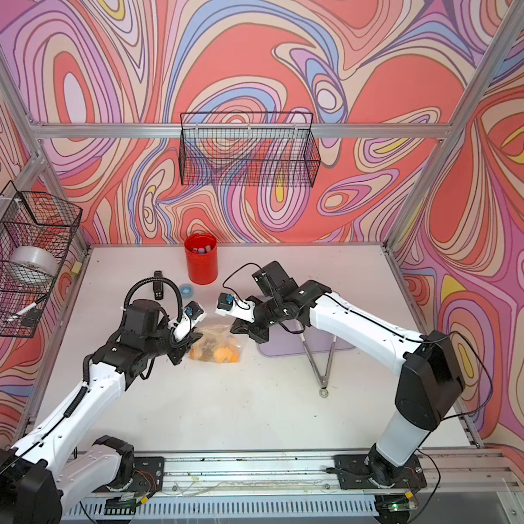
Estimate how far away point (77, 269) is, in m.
1.187
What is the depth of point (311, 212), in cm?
117.1
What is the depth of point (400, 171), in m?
1.042
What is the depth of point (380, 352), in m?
0.504
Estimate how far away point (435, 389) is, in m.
0.461
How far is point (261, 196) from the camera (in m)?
1.118
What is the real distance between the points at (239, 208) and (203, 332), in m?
0.532
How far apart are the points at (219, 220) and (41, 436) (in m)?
0.902
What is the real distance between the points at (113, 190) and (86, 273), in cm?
31.3
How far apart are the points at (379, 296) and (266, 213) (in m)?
0.483
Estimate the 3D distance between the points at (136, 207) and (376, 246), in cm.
92.5
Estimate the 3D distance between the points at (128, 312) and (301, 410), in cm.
54.3
